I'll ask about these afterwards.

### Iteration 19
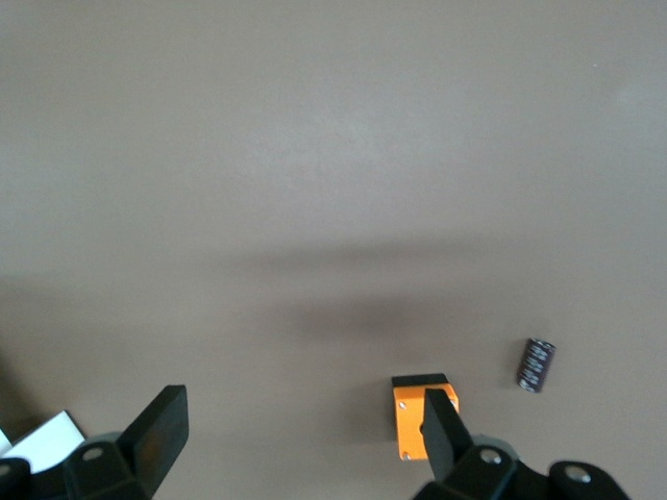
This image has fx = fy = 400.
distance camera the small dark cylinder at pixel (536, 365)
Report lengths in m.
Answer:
0.499
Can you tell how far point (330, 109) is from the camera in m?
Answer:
0.485

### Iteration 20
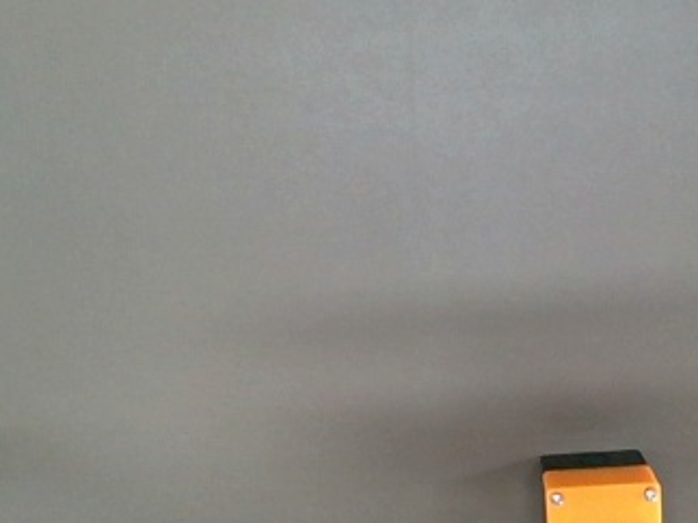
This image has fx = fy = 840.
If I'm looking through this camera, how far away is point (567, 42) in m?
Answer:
0.536
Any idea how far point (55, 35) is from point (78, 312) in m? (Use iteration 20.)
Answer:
0.189
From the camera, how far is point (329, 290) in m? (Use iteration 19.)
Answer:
0.517
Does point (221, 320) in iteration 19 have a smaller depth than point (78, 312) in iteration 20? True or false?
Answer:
true
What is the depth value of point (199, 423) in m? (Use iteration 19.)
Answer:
0.550
